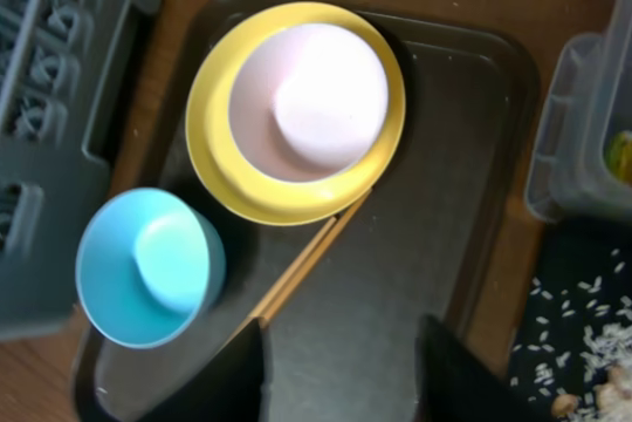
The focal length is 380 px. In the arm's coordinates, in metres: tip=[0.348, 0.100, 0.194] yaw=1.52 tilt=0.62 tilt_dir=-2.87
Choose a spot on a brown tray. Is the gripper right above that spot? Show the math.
Brown tray: pixel (400, 270)
Going straight down, the gripper lands at: (396, 295)
Offset right in the image ≈ 0.003 m
Offset up in the image ≈ 0.018 m
Image right, in the arm's axes = (cos(yaw), sin(yaw)) = (cos(1.52), sin(1.52)) = (0.051, 0.999)
Image up, in the arm's axes = (-sin(yaw), cos(yaw)) = (-0.999, 0.051)
Move = offset right · image right + offset up · image up = 0.003 · (0.051, 0.999) + 0.018 · (-0.999, 0.051) = (-0.018, 0.004) m
Target = tip + move = (0.348, 0.100) + (-0.018, 0.004) = (0.330, 0.104) m
Distance to move = √((-0.018)² + 0.004²) = 0.018 m
Lined up (within 0.02 m)? 0.018 < 0.02, so yes
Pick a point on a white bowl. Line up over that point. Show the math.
White bowl: pixel (309, 94)
Going straight down, the gripper lands at: (396, 295)
Offset right in the image ≈ -0.067 m
Offset up in the image ≈ 0.162 m
Image right, in the arm's axes = (cos(yaw), sin(yaw)) = (cos(1.52), sin(1.52)) = (0.051, 0.999)
Image up, in the arm's axes = (-sin(yaw), cos(yaw)) = (-0.999, 0.051)
Move = offset right · image right + offset up · image up = -0.067 · (0.051, 0.999) + 0.162 · (-0.999, 0.051) = (-0.165, -0.059) m
Target = tip + move = (0.348, 0.100) + (-0.165, -0.059) = (0.183, 0.041) m
Distance to move = √((-0.165)² + (-0.059)²) = 0.175 m
Already lined up (within 0.02 m)? 0.175 ≥ 0.02, so no
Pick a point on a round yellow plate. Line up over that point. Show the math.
Round yellow plate: pixel (277, 203)
Going straight down, the gripper lands at: (396, 295)
Offset right in the image ≈ -0.096 m
Offset up in the image ≈ 0.072 m
Image right, in the arm's axes = (cos(yaw), sin(yaw)) = (cos(1.52), sin(1.52)) = (0.051, 0.999)
Image up, in the arm's axes = (-sin(yaw), cos(yaw)) = (-0.999, 0.051)
Move = offset right · image right + offset up · image up = -0.096 · (0.051, 0.999) + 0.072 · (-0.999, 0.051) = (-0.077, -0.092) m
Target = tip + move = (0.348, 0.100) + (-0.077, -0.092) = (0.271, 0.008) m
Distance to move = √((-0.077)² + (-0.092)²) = 0.120 m
Already lined up (within 0.02 m)? 0.120 ≥ 0.02, so no
